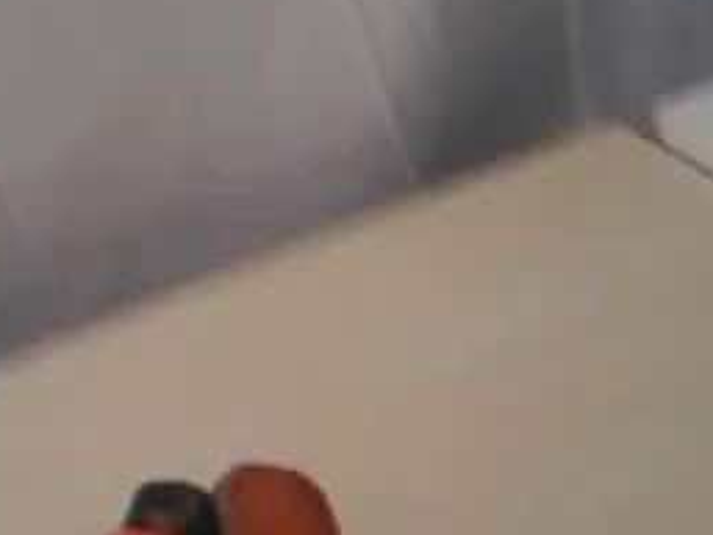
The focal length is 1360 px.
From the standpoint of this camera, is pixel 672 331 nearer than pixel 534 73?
Yes

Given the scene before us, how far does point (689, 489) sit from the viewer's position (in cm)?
51.4

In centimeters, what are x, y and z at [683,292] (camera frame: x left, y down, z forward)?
(-14.1, 1.0, 61.4)

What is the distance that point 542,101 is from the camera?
79.4 cm

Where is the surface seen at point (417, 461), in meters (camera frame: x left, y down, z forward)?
(-0.024, 0.078, 0.557)

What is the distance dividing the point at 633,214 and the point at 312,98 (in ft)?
0.597

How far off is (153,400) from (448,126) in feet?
0.817

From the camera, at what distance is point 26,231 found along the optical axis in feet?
2.378

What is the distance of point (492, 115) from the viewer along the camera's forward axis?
784 mm

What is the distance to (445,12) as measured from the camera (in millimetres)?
743

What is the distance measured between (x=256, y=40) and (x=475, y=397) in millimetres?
239

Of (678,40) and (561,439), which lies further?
(678,40)

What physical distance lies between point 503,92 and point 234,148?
0.158 m

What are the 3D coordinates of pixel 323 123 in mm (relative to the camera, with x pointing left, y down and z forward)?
(18, -79, 749)

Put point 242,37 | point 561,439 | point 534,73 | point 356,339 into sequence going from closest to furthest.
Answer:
point 561,439, point 356,339, point 242,37, point 534,73

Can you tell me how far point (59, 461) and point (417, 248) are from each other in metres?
0.208

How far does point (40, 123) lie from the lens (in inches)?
27.45

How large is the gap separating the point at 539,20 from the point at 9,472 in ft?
1.244

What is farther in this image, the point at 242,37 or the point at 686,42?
the point at 686,42

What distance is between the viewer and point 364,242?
710mm

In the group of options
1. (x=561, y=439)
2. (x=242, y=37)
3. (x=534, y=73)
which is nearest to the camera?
(x=561, y=439)

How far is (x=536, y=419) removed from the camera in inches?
22.22

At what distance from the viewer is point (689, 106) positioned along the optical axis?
2.426 ft
